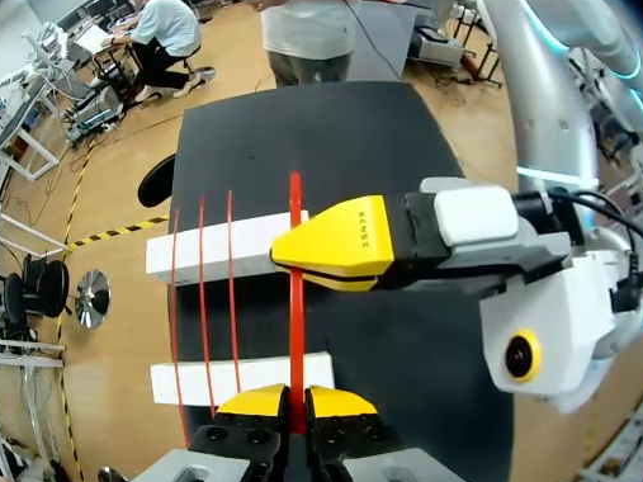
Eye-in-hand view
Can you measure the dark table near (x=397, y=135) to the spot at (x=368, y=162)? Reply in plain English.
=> From the dark table near (x=397, y=135) to the spot at (x=368, y=162) it is 5.1 in.
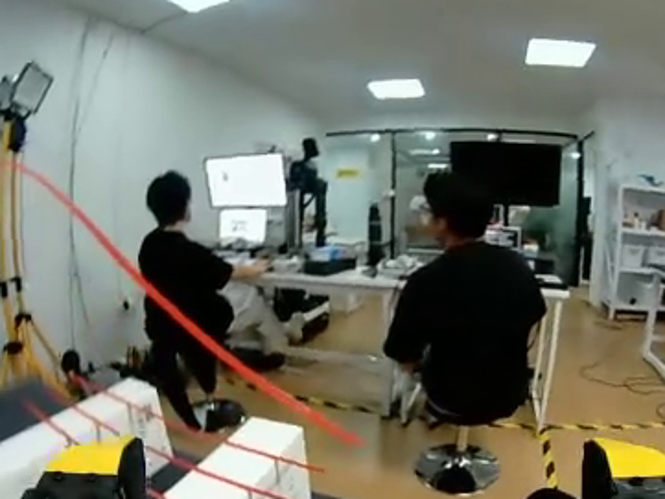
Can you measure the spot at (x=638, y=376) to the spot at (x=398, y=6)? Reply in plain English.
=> From the spot at (x=638, y=376) to the spot at (x=398, y=6) it is 127.7 in.
